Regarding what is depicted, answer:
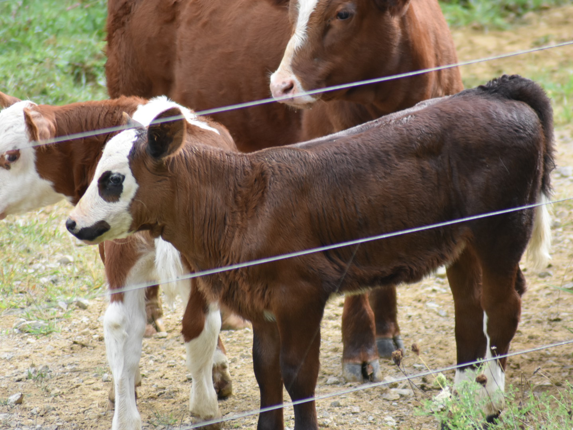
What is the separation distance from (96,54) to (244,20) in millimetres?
5819

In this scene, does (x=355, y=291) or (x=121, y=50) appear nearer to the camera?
(x=355, y=291)

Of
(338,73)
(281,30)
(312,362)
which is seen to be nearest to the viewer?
(312,362)

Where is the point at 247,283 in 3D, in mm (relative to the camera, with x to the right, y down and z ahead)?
(-153, 268, 5857)

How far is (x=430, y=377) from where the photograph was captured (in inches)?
310

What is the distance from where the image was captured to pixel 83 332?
8970mm

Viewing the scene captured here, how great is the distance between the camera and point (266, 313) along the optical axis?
6.04 m

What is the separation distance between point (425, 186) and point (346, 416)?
1489 millimetres

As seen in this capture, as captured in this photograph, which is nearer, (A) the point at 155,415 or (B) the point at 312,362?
(B) the point at 312,362

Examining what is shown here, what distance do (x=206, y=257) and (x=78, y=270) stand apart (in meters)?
4.18

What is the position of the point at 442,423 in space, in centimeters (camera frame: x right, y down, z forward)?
(69, 92, 662)

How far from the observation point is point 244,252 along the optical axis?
19.0ft

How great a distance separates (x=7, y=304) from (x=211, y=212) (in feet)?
12.1

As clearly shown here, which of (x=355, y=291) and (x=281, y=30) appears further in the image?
(x=281, y=30)

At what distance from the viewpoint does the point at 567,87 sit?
14.5 meters

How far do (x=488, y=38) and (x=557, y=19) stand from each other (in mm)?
1402

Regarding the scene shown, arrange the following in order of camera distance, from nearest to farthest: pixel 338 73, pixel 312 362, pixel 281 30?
pixel 312 362
pixel 338 73
pixel 281 30

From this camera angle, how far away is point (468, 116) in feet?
20.7

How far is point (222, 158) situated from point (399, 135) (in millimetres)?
750

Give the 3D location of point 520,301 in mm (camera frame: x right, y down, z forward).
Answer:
(1045, 385, 6676)

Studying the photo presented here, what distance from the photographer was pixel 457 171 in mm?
6222

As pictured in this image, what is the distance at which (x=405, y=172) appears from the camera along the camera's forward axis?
612 centimetres

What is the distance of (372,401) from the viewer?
746cm
